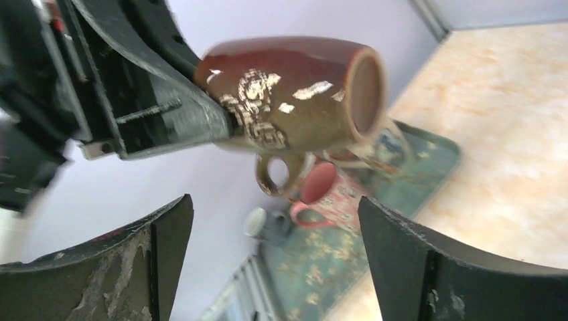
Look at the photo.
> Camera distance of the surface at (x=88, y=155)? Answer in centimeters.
16.7 cm
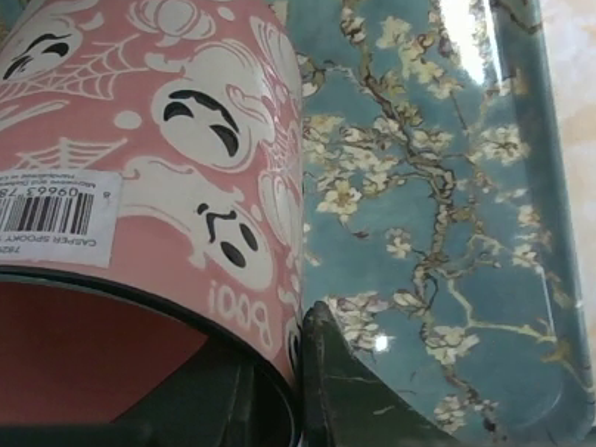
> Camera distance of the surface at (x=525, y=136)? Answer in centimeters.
23.3 cm
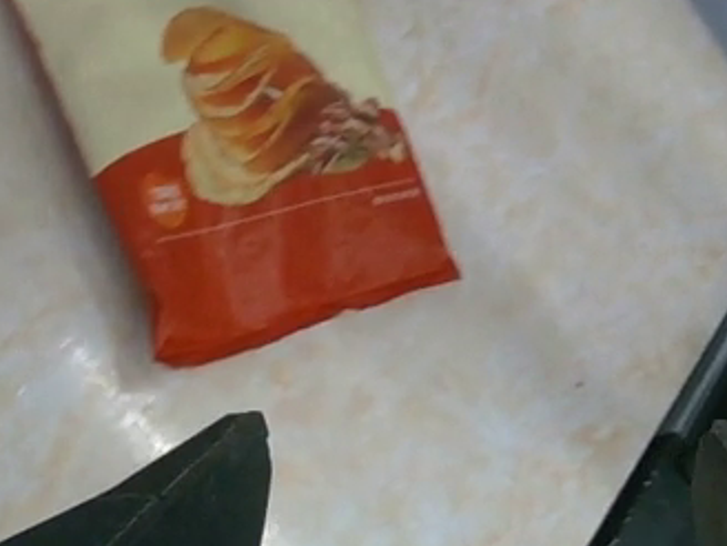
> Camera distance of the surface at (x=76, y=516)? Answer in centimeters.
10.4 cm
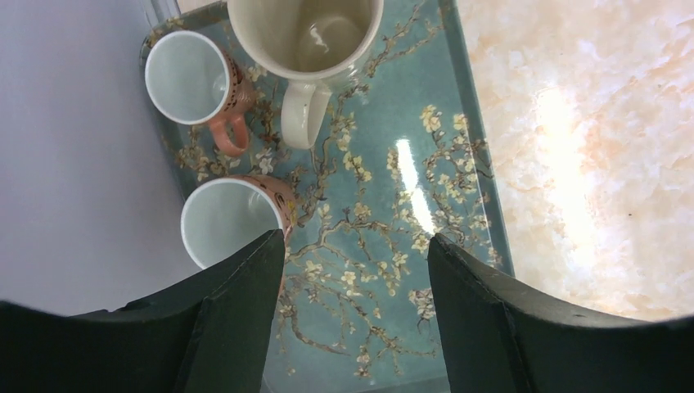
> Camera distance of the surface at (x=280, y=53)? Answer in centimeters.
28.3 cm
